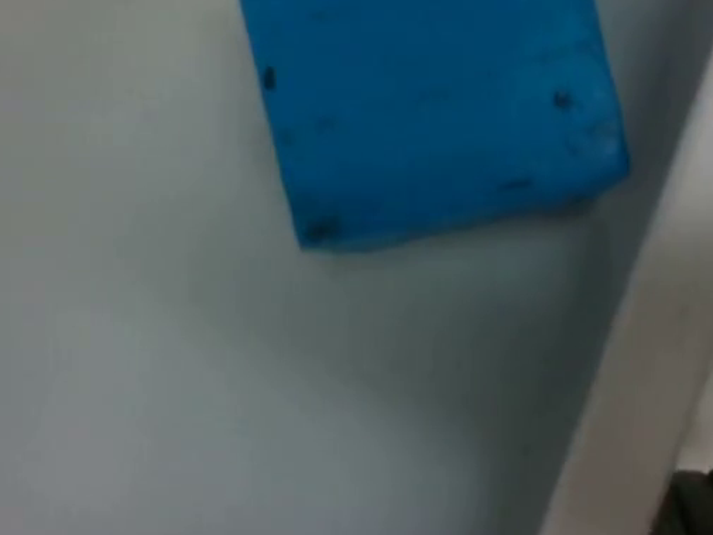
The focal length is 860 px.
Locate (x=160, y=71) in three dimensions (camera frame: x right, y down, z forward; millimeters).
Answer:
(-43, -43, 195)

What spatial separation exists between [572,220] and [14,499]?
143 millimetres

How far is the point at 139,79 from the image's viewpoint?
196 millimetres

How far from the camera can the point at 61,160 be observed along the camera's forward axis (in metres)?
0.197

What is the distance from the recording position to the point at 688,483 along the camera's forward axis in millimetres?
111

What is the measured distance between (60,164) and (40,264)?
0.023 metres

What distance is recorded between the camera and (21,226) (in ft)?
0.652

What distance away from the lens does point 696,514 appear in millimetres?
101

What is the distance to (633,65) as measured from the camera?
16.4 cm

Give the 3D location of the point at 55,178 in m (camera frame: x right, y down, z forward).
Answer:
(-0.068, -0.020, 0.198)

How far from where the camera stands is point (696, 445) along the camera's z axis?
0.549 ft

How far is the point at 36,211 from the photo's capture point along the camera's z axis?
198 mm

